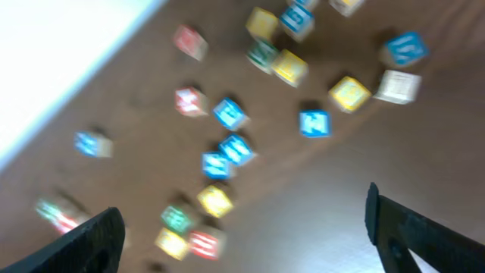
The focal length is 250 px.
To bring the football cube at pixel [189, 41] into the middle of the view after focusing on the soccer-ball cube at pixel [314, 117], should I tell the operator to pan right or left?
Left.
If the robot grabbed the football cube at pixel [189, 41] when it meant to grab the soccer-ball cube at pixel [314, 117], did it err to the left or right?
Left.
